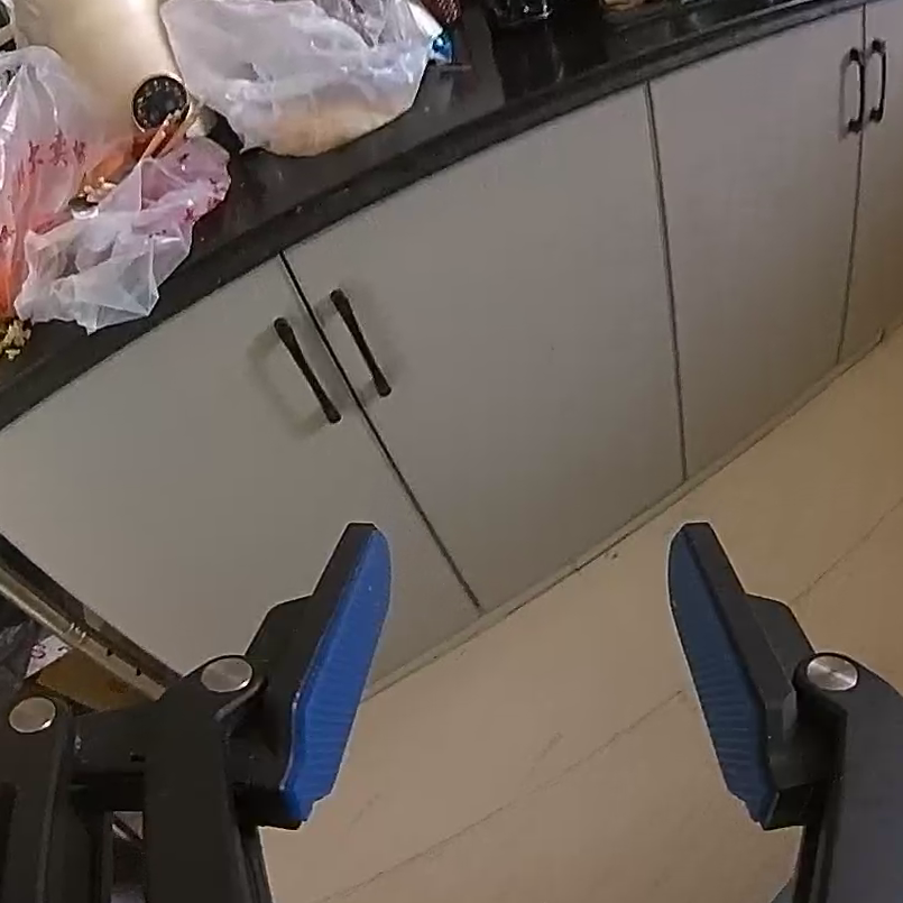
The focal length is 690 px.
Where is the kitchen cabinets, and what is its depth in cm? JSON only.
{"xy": [490, 332], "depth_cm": 71.6}
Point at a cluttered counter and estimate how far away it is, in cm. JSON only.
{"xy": [311, 62], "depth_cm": 49.7}
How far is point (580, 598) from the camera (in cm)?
105.5
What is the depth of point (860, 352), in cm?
125.2
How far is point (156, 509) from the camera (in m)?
0.61
